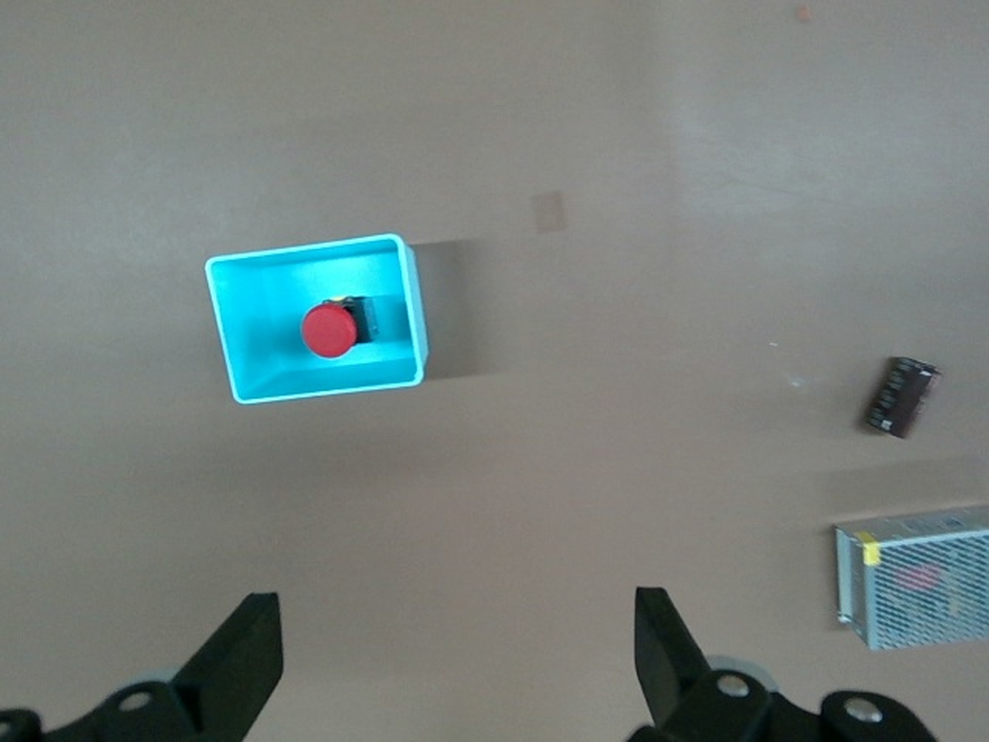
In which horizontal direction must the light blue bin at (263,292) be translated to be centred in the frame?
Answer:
right
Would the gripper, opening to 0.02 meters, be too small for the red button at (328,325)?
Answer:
Yes
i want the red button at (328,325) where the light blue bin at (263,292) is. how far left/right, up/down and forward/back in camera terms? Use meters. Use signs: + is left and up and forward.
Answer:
(0.074, 0.033, 0.070)
